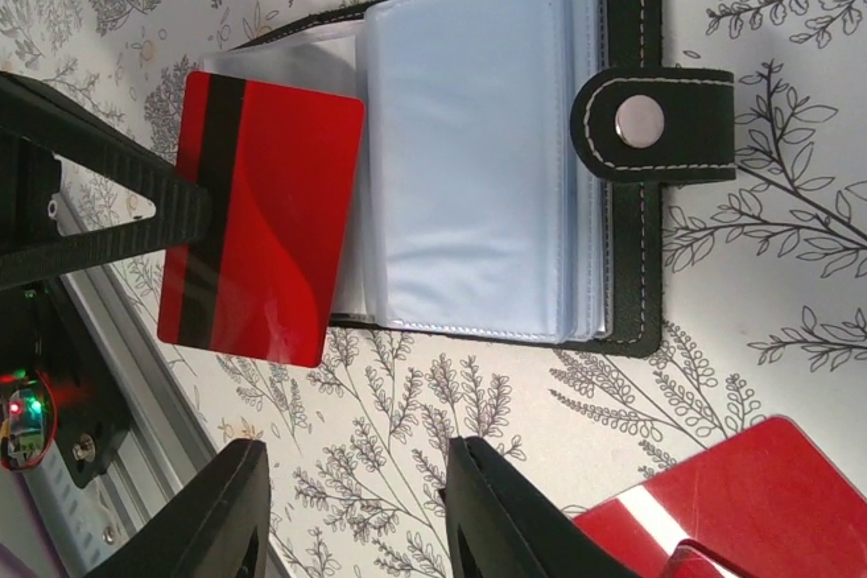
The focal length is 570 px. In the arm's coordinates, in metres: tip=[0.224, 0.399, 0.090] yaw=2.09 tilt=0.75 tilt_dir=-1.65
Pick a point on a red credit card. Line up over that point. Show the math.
Red credit card: pixel (267, 149)
Where the gripper would land: (544, 375)
Gap right in the picture ≈ -0.070 m
Gap up in the picture ≈ 0.065 m
Picture right, in the arm's axes = (cos(yaw), sin(yaw)) = (cos(2.09), sin(2.09)) = (-0.496, 0.868)
Picture up, in the arm's axes = (-sin(yaw), cos(yaw)) = (-0.868, -0.496)
Move = gap right × picture right + gap up × picture up = -0.070 × (-0.496, 0.868) + 0.065 × (-0.868, -0.496) = (-0.022, -0.093) m
New position = tip + move = (0.224, 0.399) + (-0.022, -0.093) = (0.202, 0.306) m
Distance to move = √((-0.022)² + (-0.093)²) = 0.096 m
Lined up before the move (within 0.02 m)? 0.096 ≥ 0.02, so no
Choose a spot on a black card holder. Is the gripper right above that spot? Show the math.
Black card holder: pixel (690, 155)
Where the gripper would land: (544, 375)
Gap right in the picture ≈ 0.039 m
Gap up in the picture ≈ 0.054 m
Picture right, in the arm's axes = (cos(yaw), sin(yaw)) = (cos(2.09), sin(2.09)) = (-0.496, 0.868)
Picture up, in the arm's axes = (-sin(yaw), cos(yaw)) = (-0.868, -0.496)
Move = gap right × picture right + gap up × picture up = 0.039 × (-0.496, 0.868) + 0.054 × (-0.868, -0.496) = (-0.066, 0.007) m
New position = tip + move = (0.224, 0.399) + (-0.066, 0.007) = (0.158, 0.406) m
Distance to move = √((-0.066)² + 0.007²) = 0.066 m
Lined up (within 0.02 m)? 0.066 ≥ 0.02, so no
